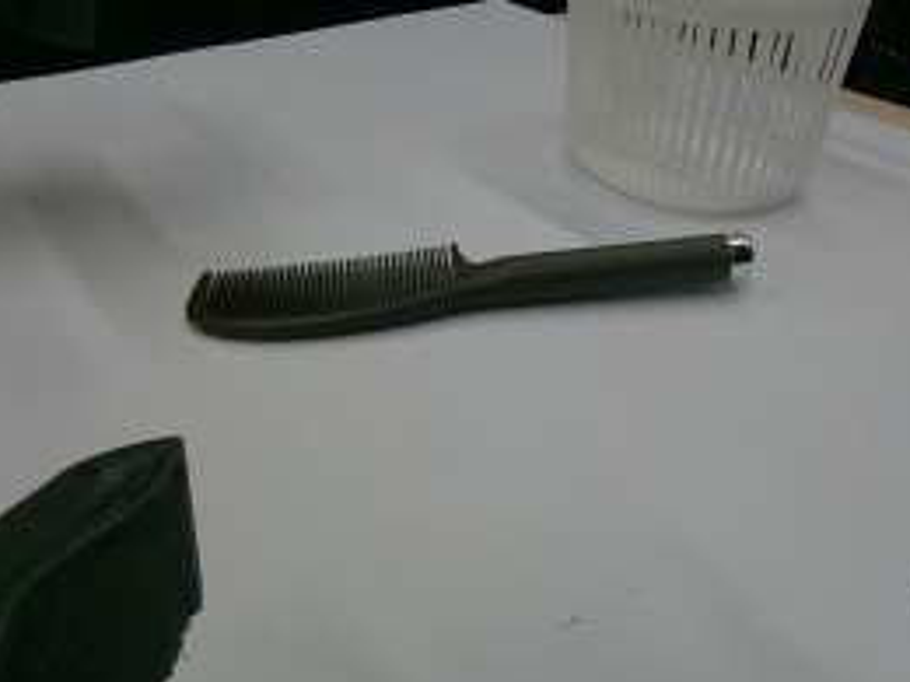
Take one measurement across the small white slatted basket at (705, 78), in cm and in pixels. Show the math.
Real span: about 12.0 cm
Opposite edges: (568, 104), (831, 104)
Span in pixels = 831 - 568 = 263 px
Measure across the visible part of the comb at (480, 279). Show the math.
Real span: about 21.5 cm
Opposite edges: (186, 314), (750, 248)
Span in pixels = sqrt((750 - 186)^2 + (314 - 248)^2) = 568 px
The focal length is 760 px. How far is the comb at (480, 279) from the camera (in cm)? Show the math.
Depth = focal length * real span / span in pixels = 760 * 21.5 / 568 = 28.8 cm
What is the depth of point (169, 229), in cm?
34.1
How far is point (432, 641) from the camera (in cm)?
18.2
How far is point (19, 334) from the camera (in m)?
0.28
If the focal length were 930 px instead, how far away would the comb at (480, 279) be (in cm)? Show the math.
Depth = focal length * real span / span in pixels = 930 * 21.5 / 568 = 35.2 cm
